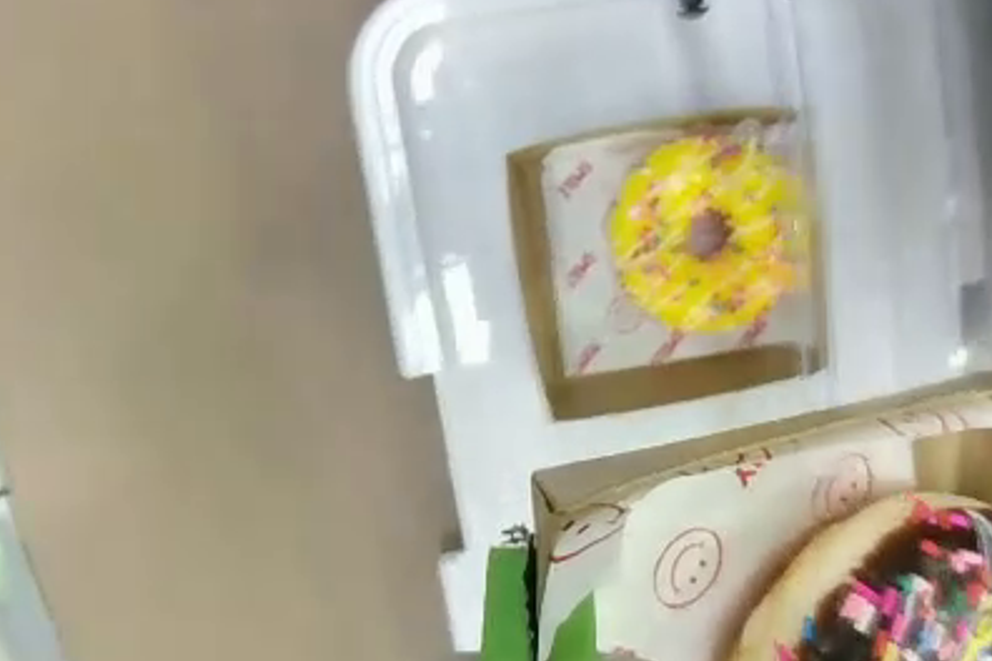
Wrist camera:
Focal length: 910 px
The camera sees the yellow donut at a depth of four hundred eleven millimetres.
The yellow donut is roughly ninety-two millimetres across.
